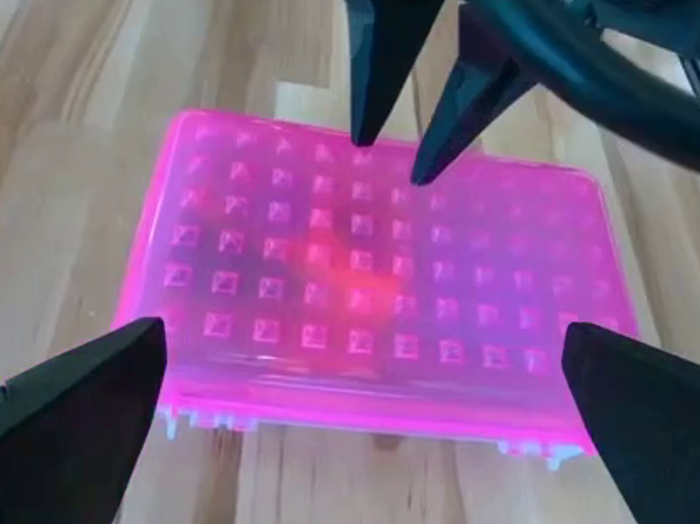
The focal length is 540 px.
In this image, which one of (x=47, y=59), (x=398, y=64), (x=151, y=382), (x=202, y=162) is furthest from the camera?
(x=47, y=59)

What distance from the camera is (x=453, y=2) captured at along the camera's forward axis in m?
0.414

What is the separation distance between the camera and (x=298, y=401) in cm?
18.7

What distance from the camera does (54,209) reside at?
262 mm

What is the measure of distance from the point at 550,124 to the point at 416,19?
214mm

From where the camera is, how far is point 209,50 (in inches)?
13.22

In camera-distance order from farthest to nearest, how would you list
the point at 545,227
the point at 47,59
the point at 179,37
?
1. the point at 179,37
2. the point at 47,59
3. the point at 545,227

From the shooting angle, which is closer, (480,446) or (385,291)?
(385,291)

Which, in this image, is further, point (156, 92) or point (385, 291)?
point (156, 92)

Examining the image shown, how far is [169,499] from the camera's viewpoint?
21.4cm

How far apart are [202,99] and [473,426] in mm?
235

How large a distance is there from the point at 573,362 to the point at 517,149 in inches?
10.57

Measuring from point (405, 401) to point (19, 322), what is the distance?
0.172 metres

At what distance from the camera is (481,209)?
0.778 ft

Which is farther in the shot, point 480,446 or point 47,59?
point 47,59

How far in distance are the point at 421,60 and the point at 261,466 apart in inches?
11.11

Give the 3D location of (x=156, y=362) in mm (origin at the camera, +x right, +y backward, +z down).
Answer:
(-36, -100, 19)

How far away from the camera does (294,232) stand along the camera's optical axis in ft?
0.688

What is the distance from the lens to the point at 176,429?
22.5 centimetres

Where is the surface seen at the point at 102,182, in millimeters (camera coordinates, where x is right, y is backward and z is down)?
(-129, -275, -41)

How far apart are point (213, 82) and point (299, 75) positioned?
5.5cm

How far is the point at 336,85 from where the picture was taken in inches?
13.54

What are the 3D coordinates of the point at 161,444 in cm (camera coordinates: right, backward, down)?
(-7.9, -22.3, 7.6)
